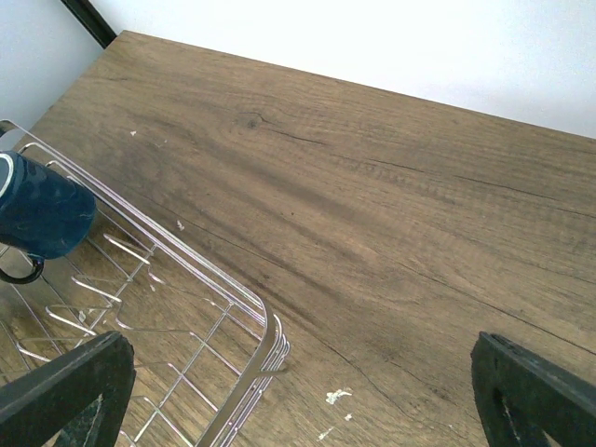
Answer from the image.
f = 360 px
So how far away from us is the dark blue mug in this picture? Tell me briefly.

Close to 34.5 cm.

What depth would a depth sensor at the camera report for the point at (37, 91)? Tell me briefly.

62.2 cm.

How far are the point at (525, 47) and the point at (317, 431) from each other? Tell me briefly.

Roughly 32.7 cm.

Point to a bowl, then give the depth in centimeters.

I can't spot any bowl.

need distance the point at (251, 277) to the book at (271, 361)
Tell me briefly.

I can't spot any book.

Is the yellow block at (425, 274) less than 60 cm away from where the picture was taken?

I don't see a yellow block.

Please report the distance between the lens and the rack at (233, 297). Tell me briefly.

33.3 cm, roughly.

